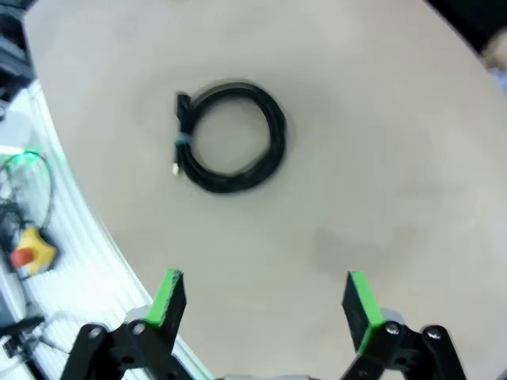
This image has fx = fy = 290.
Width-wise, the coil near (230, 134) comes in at 5.0 inches.
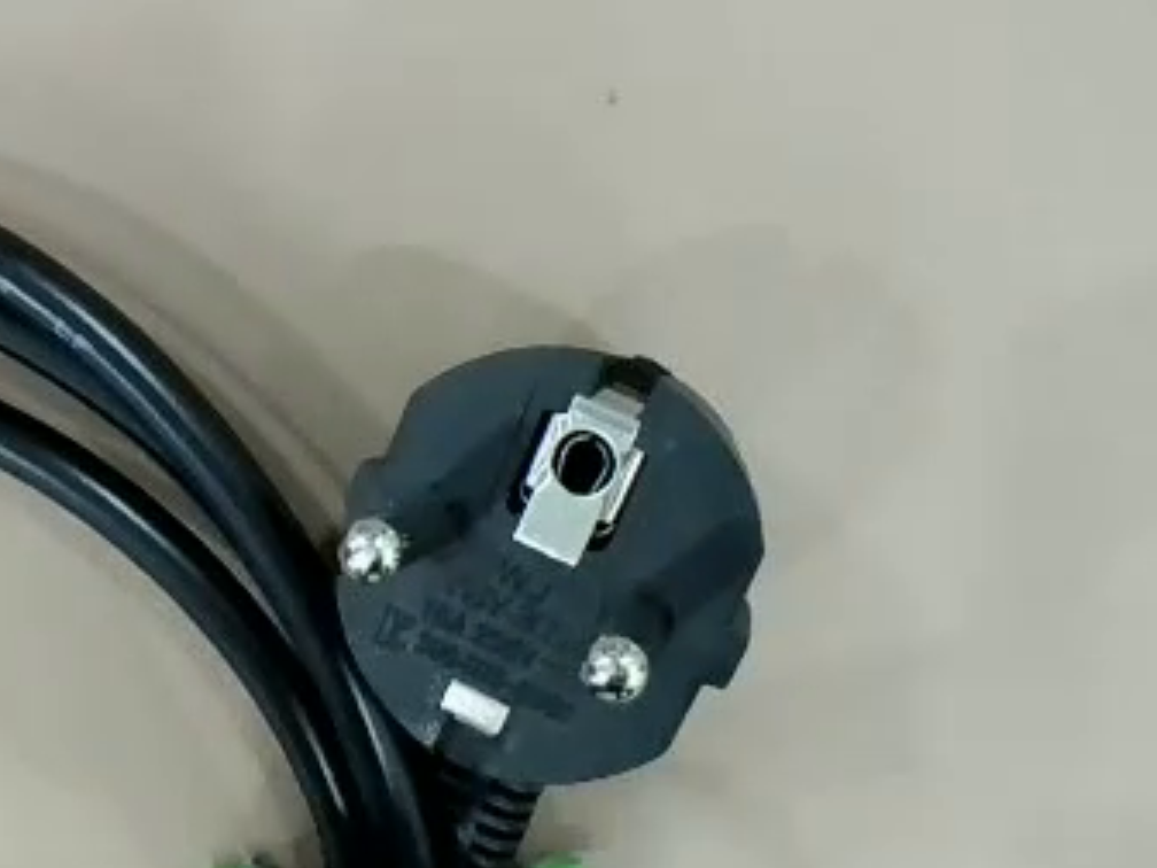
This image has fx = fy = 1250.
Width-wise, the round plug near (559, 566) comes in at 1.4 inches.
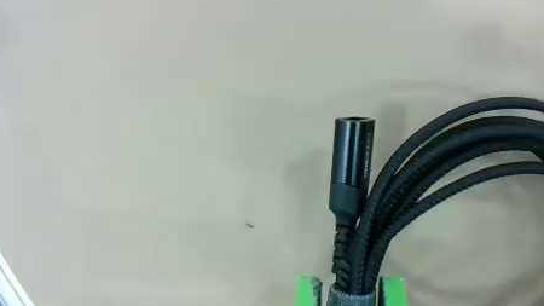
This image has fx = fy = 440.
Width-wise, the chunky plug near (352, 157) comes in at 0.5 inches.
